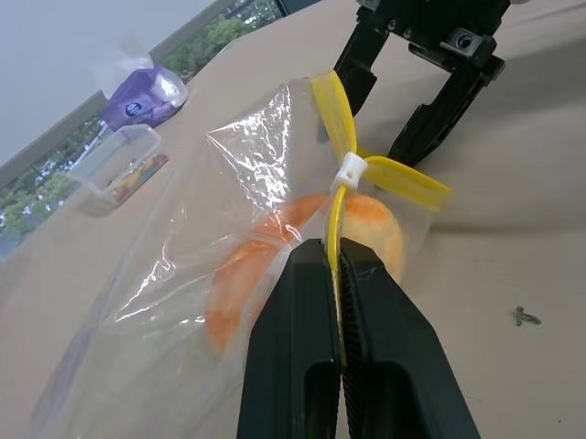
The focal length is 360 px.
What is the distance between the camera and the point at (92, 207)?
43.8 centimetres.
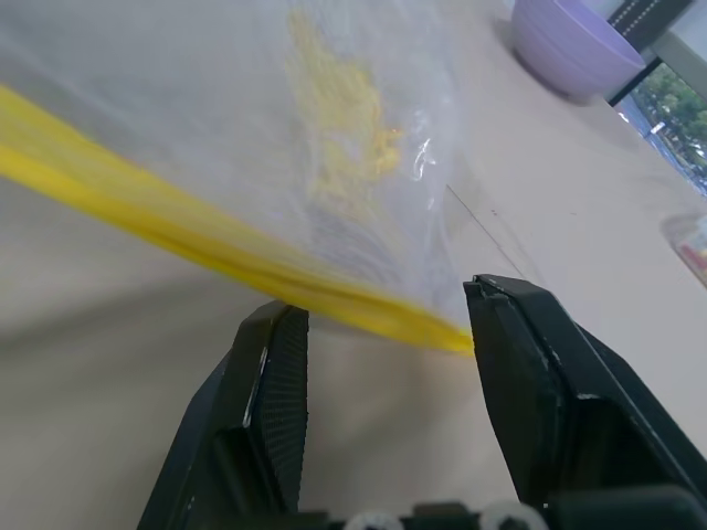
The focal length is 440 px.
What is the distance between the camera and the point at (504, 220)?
22.3 centimetres.
